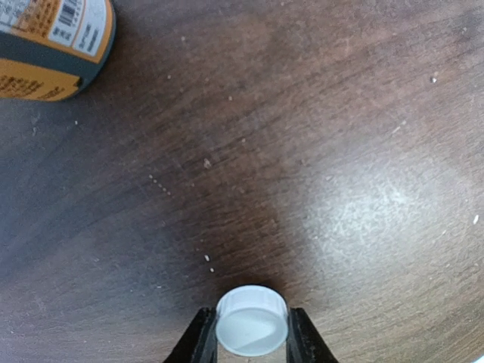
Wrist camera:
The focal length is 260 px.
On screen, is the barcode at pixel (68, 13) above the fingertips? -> yes
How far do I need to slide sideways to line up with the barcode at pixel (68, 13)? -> 5.4 centimetres to the left
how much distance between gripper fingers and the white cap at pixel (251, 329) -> around 1.0 centimetres
